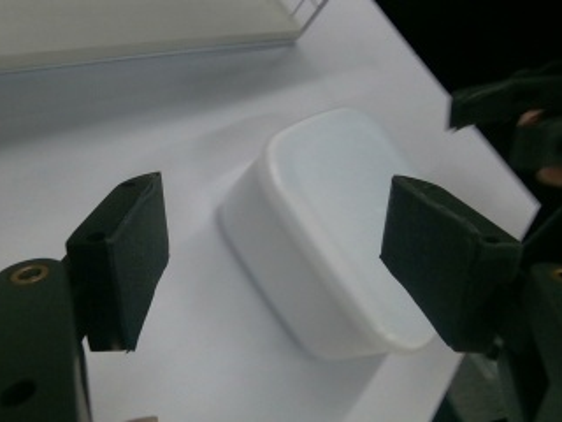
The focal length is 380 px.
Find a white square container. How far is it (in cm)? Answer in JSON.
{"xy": [306, 201], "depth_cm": 17.1}
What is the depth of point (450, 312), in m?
0.082
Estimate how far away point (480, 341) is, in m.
0.080
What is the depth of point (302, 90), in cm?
33.1
